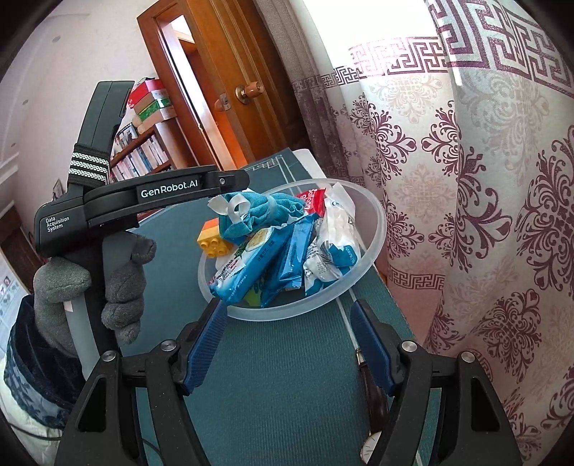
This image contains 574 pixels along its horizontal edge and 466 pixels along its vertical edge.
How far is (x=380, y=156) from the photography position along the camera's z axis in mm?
290

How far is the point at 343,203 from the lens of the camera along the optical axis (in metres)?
0.252

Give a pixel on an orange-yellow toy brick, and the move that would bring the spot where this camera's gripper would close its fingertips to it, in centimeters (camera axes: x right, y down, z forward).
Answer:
[212, 240], offset (-8.7, -3.9, 11.1)

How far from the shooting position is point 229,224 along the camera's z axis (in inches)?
8.39

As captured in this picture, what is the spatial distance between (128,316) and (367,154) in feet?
1.976

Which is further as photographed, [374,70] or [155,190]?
[374,70]

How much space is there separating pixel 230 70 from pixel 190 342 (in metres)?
0.754

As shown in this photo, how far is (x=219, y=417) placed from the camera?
5.44 inches

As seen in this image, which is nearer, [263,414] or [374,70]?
[263,414]

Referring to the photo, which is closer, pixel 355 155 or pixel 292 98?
pixel 355 155

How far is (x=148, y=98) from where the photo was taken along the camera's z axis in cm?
94.2

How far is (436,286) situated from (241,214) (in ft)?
1.321

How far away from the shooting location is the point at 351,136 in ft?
2.226

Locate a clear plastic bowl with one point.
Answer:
(377, 229)

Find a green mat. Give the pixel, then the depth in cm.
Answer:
(273, 394), 14.6 cm

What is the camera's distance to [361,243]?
0.229m

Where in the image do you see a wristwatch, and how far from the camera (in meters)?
(373,412), 0.106 meters

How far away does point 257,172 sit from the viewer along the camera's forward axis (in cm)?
53.2

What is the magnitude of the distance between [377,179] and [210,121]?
1.351 meters

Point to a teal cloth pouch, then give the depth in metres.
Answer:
(258,212), 0.217 metres

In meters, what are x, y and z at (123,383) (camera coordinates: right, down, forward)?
(-0.063, 0.054, 0.053)

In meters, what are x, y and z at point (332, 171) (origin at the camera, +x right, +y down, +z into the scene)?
(0.192, -0.312, 0.914)
